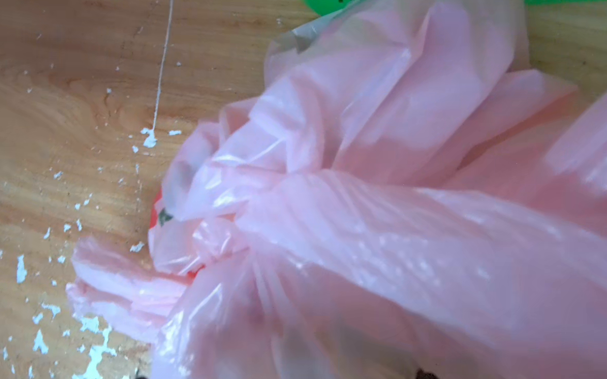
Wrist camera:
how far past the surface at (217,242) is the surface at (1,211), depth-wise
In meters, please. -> 0.145 metres
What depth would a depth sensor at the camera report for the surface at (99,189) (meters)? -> 0.261 metres
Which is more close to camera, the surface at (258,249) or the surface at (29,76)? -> the surface at (258,249)
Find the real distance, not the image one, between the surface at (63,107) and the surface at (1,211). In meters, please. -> 0.095 metres
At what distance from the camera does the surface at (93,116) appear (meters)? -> 0.273 metres
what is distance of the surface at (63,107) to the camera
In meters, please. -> 0.279 metres
